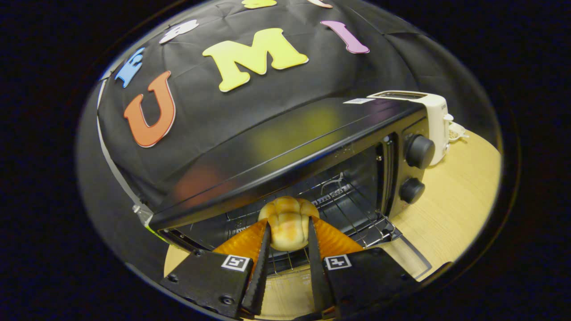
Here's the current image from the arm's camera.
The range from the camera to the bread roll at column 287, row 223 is 11.9 cm.
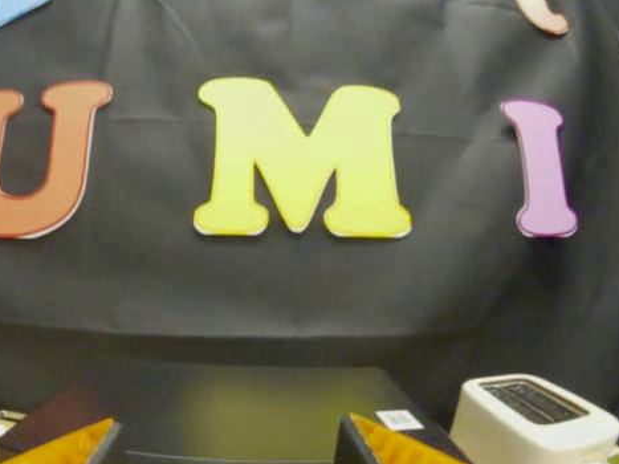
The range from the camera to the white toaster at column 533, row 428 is 32.4 cm.
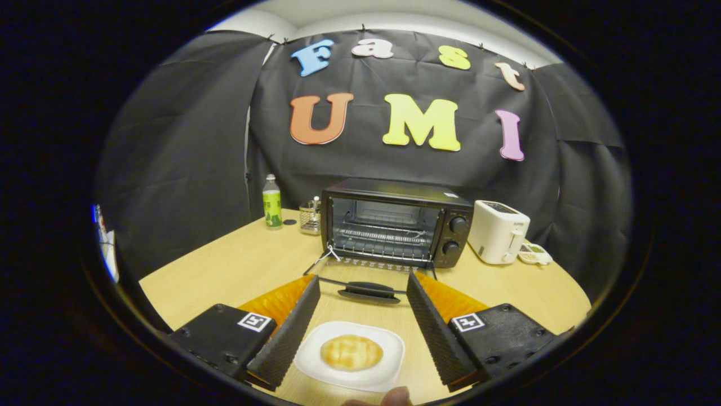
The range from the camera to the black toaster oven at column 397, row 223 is 58.9 cm.
